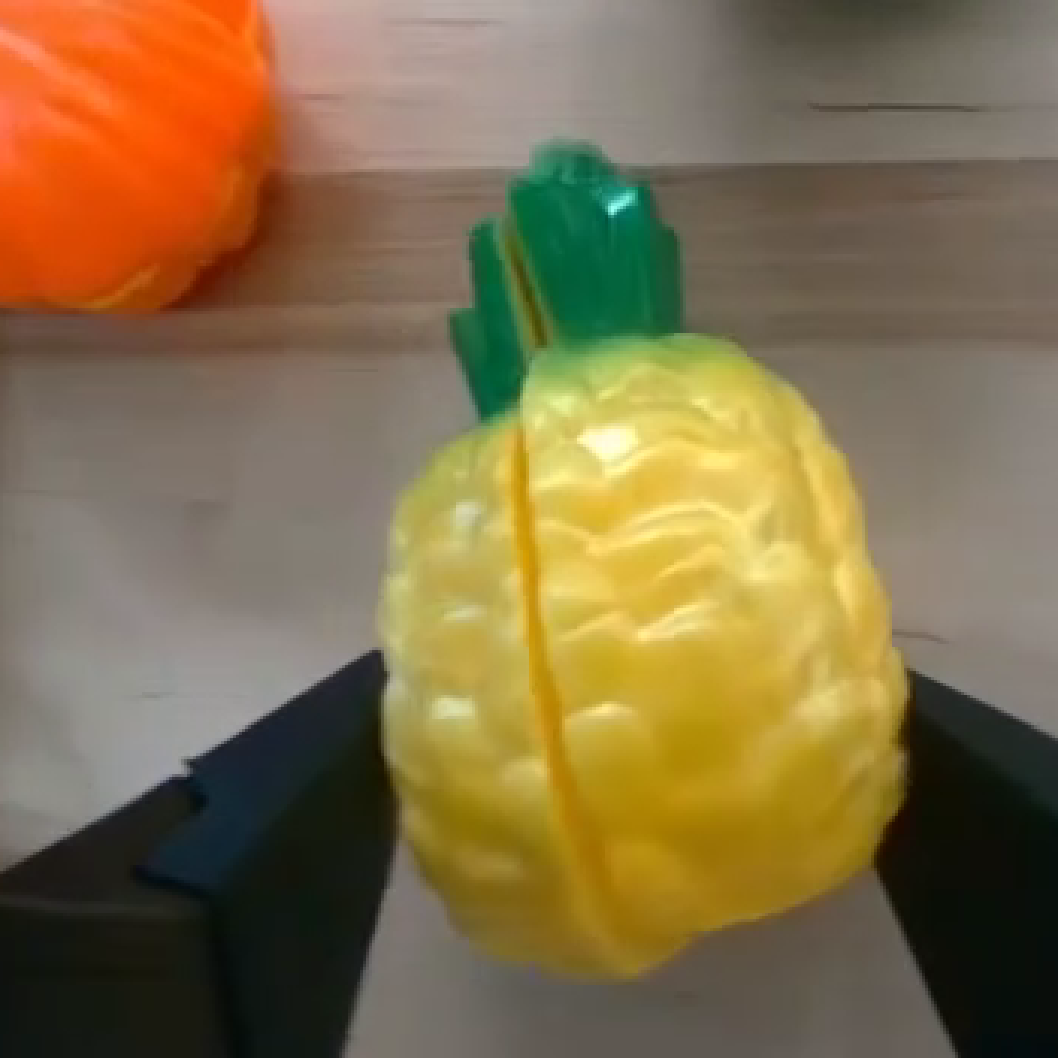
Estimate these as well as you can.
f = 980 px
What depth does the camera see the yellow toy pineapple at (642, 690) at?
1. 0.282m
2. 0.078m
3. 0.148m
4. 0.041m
2
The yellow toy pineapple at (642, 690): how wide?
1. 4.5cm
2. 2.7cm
1
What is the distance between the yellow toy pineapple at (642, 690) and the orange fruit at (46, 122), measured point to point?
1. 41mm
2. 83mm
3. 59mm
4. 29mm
2
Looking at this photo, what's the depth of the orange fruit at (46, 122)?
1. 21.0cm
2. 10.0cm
2
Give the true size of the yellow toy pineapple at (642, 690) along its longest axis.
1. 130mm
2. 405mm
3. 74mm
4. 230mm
3
